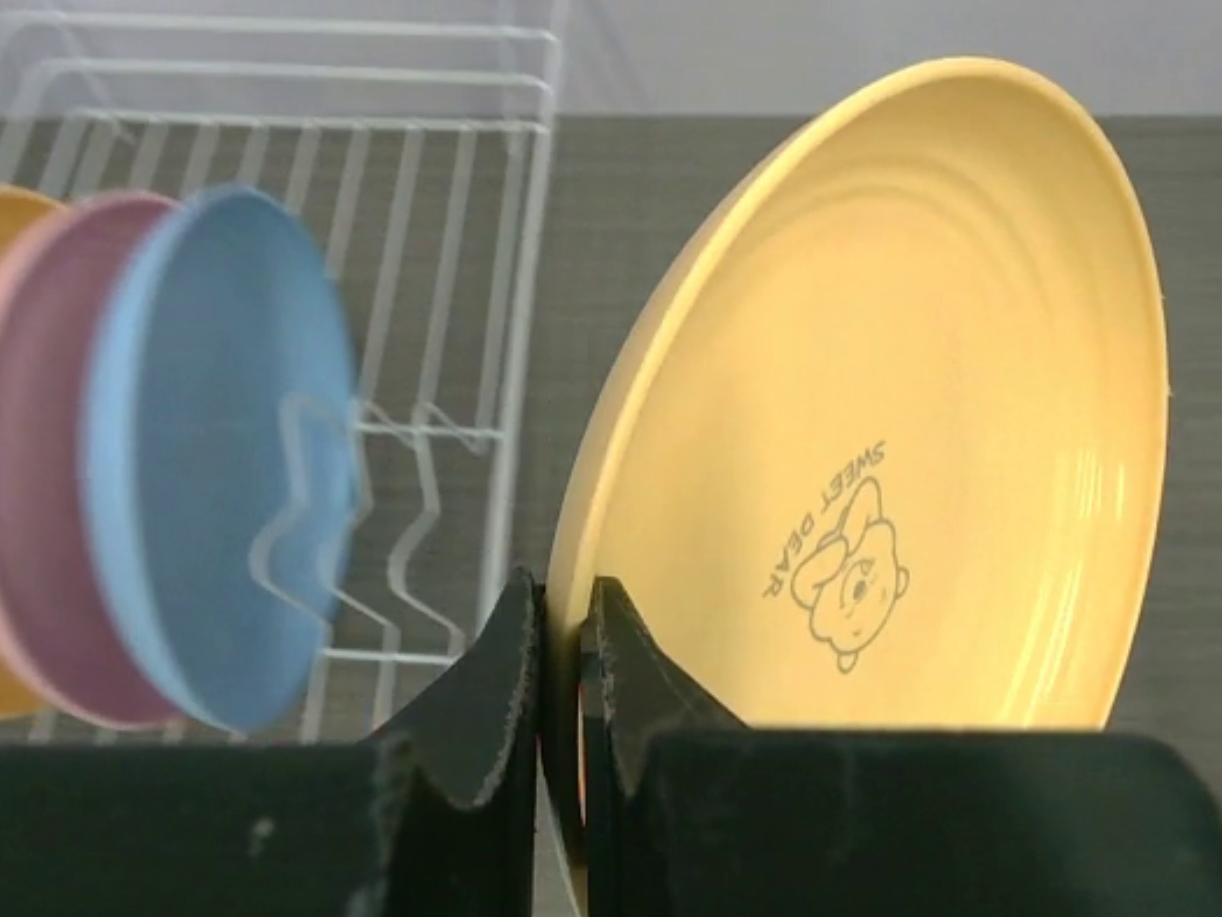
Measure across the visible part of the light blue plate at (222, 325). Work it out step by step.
Real span ≈ 17.8 cm
Edges: (218, 187), (218, 724)
Apparent span = 724 − 187 = 537 px
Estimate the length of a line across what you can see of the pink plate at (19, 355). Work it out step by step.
Real span ≈ 15.5 cm
Edges: (54, 213), (54, 701)
Apparent span = 701 − 213 = 488 px
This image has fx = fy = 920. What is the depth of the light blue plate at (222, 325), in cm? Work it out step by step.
Depth = focal length × real span ÷ apparent span = 920 × 17.8 ÷ 537 = 30.5 cm
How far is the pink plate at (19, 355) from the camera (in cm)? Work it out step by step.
Depth = focal length × real span ÷ apparent span = 920 × 15.5 ÷ 488 = 29.2 cm
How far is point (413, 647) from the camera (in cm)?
42.6
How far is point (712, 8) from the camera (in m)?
0.47
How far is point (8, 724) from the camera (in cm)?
41.5
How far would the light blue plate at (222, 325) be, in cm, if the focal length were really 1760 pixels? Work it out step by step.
Depth = focal length × real span ÷ apparent span = 1760 × 17.8 ÷ 537 = 58.3 cm
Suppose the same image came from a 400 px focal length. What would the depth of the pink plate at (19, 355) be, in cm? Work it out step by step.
Depth = focal length × real span ÷ apparent span = 400 × 15.5 ÷ 488 = 12.7 cm
